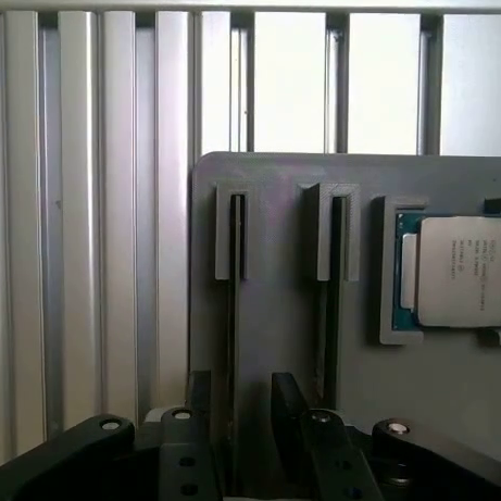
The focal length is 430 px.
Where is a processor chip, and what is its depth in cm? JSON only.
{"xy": [461, 273], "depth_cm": 16.2}
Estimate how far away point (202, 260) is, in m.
0.180
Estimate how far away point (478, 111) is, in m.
0.181
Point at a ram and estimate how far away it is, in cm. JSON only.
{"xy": [234, 315], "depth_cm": 16.3}
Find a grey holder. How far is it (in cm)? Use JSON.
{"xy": [292, 327], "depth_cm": 17.7}
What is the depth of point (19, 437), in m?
0.186
